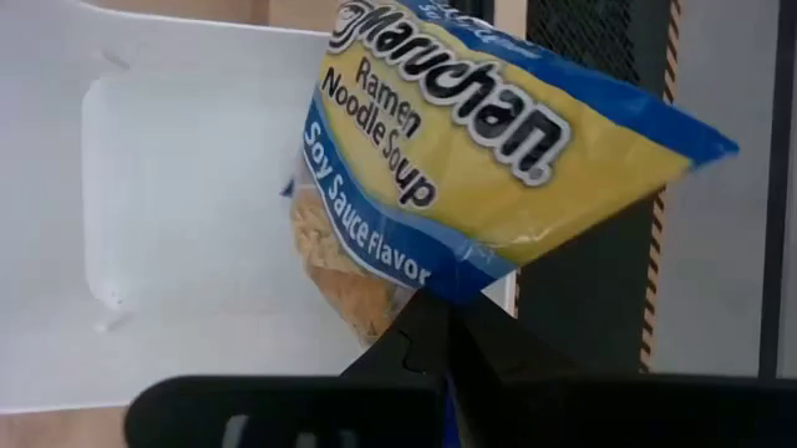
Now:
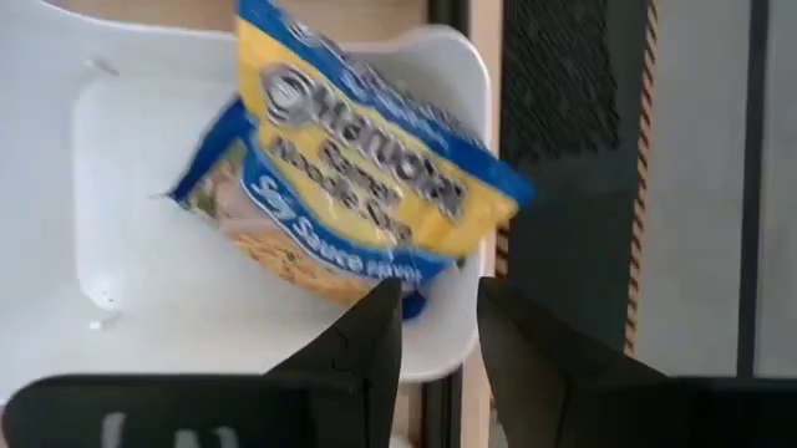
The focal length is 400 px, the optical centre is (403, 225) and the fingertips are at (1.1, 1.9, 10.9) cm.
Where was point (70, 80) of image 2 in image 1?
[78, 73]
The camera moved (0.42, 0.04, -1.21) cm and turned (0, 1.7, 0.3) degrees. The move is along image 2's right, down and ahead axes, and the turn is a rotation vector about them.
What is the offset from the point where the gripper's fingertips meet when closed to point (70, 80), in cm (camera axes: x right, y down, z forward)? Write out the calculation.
Match in image 1: (78, 73)
Lens distortion: small
Without the rotation = (78, 73) rotated by (0, -1.7, -0.3) degrees = (57, 71)
Shift in x = 57 − 70 = -13 px
Pixels from centre = 57 − 403 = -346 px
Depth = (focal length × move right − pixels from centre × move ahead) ÷ shift = (400 × 0.42 − (-346) × (-1.21)) ÷ (-13) = (168 − 418.66) ÷ (-13) = -250.66 ÷ (-13) = 19.3 cm
Right of the camera ≈ -16.4 cm
Down from the camera ≈ -7.1 cm
From the fingertips = (right, down, depth) − fingertips = (-16.4, -7.1, 19.3) − (1.1, 1.9, 10.9) = (-17.5, -9.0, 8.4) cm
Is that point where the fingertips would close? no
